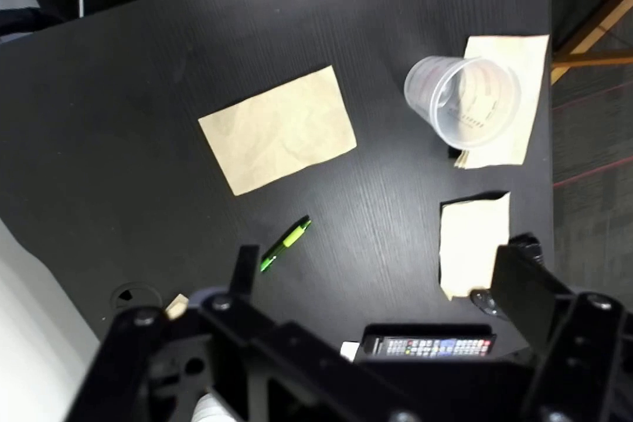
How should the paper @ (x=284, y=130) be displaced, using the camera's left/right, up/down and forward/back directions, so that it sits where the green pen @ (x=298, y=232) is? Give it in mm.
17 millimeters right / 125 millimeters down / 54 millimeters forward
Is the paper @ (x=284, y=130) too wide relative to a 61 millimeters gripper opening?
yes
